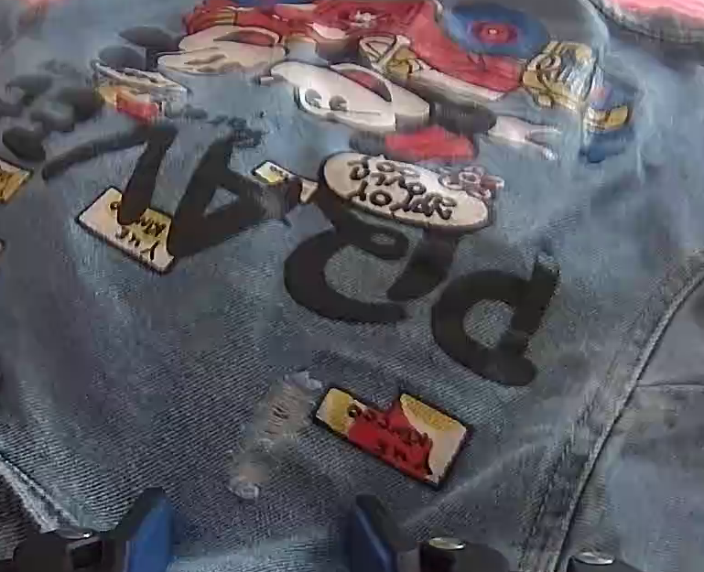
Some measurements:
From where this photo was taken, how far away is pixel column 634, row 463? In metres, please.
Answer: 0.172 m
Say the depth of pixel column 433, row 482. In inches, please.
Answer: 6.3 in
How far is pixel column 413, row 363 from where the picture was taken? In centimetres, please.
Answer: 18.8 cm
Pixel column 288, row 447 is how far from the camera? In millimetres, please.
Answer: 163 mm
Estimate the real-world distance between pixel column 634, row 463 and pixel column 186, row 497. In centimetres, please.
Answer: 11.9 cm
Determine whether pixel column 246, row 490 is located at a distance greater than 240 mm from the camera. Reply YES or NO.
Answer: NO
